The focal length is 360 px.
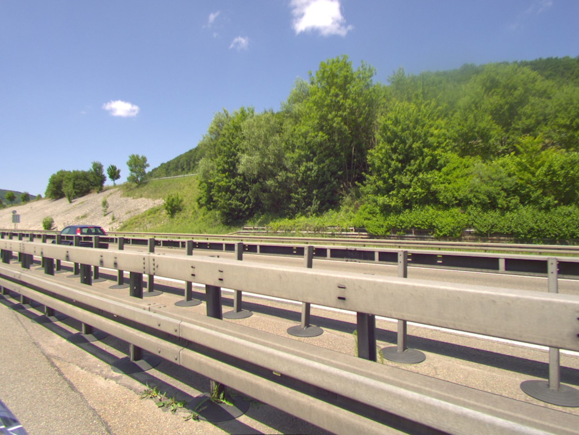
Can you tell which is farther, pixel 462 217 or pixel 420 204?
pixel 420 204

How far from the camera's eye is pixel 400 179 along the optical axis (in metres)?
22.4

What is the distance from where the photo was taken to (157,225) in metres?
43.5

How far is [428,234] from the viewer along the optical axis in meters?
21.6

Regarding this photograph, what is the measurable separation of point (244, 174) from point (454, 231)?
1869 cm

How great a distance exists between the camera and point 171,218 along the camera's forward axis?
140ft

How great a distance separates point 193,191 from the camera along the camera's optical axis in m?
51.3

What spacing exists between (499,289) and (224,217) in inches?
1074

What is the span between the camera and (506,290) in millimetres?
8343

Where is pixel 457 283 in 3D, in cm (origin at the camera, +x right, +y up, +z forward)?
(421, -159, 927)

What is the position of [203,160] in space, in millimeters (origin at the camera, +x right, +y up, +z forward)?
(-8930, 5721, 37083)

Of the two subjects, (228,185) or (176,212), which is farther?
(176,212)

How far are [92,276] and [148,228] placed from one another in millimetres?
37843

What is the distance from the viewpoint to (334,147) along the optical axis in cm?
2964

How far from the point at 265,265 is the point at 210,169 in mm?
24667

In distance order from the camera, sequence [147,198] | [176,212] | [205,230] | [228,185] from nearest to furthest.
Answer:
1. [228,185]
2. [205,230]
3. [176,212]
4. [147,198]

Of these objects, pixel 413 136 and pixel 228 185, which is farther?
pixel 228 185

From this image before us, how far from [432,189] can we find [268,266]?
41.9ft

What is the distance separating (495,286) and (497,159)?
1861cm

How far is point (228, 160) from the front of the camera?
31698 millimetres

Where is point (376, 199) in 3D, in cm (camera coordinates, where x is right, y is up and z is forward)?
(572, 115, 2405)

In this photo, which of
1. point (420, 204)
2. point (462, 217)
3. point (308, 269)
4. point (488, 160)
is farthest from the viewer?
point (488, 160)

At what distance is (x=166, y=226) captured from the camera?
1588 inches
